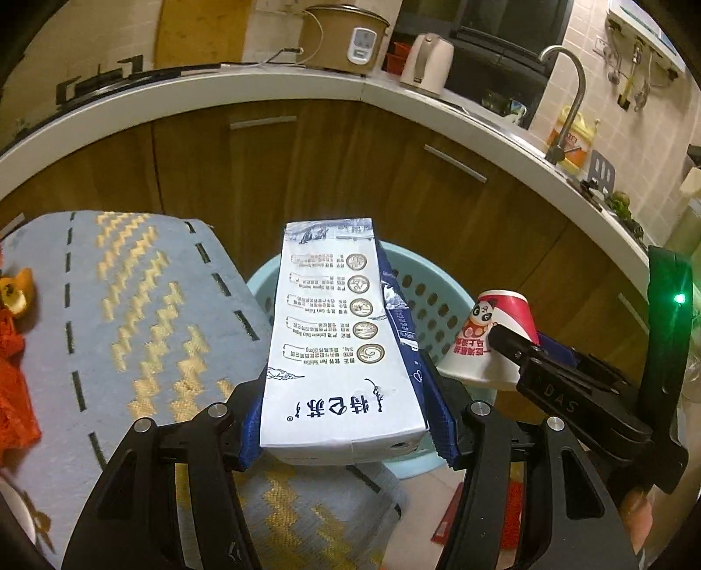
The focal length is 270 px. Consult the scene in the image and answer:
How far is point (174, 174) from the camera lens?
0.34 metres

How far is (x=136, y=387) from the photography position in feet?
0.34

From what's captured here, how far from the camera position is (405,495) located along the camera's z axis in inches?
5.11

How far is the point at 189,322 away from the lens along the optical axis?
14.2 centimetres

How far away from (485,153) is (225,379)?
513 millimetres

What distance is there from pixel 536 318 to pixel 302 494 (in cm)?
58.3

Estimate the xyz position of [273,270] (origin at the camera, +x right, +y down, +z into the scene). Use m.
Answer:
(-0.080, -0.021, 0.272)

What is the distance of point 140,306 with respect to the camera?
135mm

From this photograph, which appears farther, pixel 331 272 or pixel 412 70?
pixel 412 70

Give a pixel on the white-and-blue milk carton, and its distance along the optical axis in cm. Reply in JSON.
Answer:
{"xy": [337, 342], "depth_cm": 10.4}

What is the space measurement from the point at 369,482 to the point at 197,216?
48.7cm

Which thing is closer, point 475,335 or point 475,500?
point 475,500

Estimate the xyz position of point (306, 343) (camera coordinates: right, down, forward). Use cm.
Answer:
(-1.7, 2.1, 10.4)

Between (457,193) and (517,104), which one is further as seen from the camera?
(517,104)

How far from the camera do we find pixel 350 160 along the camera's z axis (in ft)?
2.06

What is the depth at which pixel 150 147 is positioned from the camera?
0.27m

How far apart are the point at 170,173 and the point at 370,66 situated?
0.68 meters

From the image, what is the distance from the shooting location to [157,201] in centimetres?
34.0
